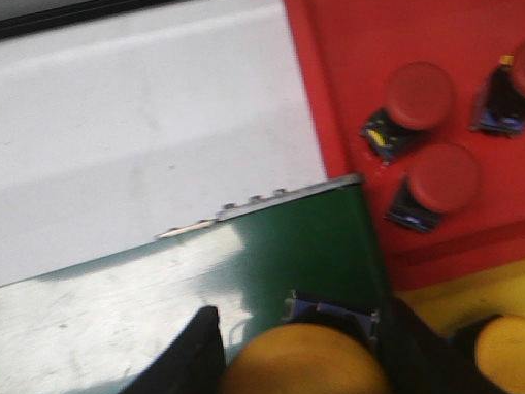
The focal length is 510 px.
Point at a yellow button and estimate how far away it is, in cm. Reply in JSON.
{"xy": [516, 356], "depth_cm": 24.7}
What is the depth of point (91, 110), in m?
0.35
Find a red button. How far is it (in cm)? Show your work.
Position in the image: (421, 92)
Edge pixels: (419, 62), (419, 129)
Size in the image = 129 - 62 = 67 px
True size ≈ 3.6 cm
Depth = focal length * true size / size in the image = 510 * 3.6 / 67 = 27.4 cm
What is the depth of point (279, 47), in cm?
36.0
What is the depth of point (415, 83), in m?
0.27
